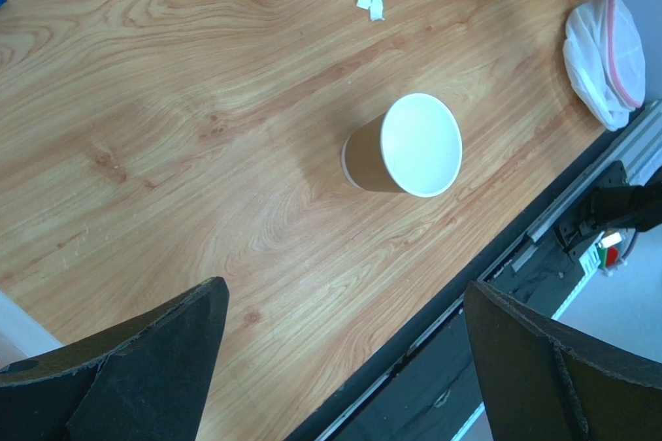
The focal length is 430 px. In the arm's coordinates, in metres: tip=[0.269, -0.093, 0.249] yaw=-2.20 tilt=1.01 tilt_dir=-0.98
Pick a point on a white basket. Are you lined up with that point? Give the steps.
White basket: at (3, 337)
Going straight down, the gripper lands at: (207, 269)
Gap right in the picture ≈ -0.119 m
Gap up in the picture ≈ -0.030 m
Picture right, in the arm's axes = (cos(yaw), sin(yaw)) = (cos(-2.20), sin(-2.20)) = (-0.589, -0.808)
Picture up, in the arm's axes = (-sin(yaw), cos(yaw)) = (0.808, -0.589)
Move = gap right × picture right + gap up × picture up = -0.119 × (-0.589, -0.808) + (-0.030) × (0.808, -0.589) = (0.046, 0.114) m
New position = tip + move = (0.269, -0.093) + (0.046, 0.114) = (0.315, 0.021) m
Length of the move = √(0.046² + 0.114²) = 0.123 m
Lined up (within 0.02 m)? 0.123 ≥ 0.02, so no
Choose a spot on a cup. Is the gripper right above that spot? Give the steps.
Cup: at (401, 151)
Going straight down, the gripper lands at: (207, 269)
Gap right in the picture ≈ 0.143 m
Gap up in the picture ≈ 0.104 m
Picture right, in the arm's axes = (cos(yaw), sin(yaw)) = (cos(-2.20), sin(-2.20)) = (-0.589, -0.808)
Picture up, in the arm's axes = (-sin(yaw), cos(yaw)) = (0.808, -0.589)
Move = gap right × picture right + gap up × picture up = 0.143 × (-0.589, -0.808) + 0.104 × (0.808, -0.589) = (0.000, -0.177) m
New position = tip + move = (0.269, -0.093) + (0.000, -0.177) = (0.269, -0.270) m
Length of the move = √(0.000² + (-0.177)²) = 0.177 m
Lined up (within 0.02 m)? 0.177 ≥ 0.02, so no
